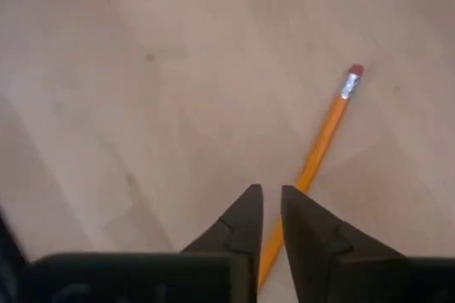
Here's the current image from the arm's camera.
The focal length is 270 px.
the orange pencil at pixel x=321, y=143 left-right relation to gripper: right
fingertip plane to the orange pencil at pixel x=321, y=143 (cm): 4.7
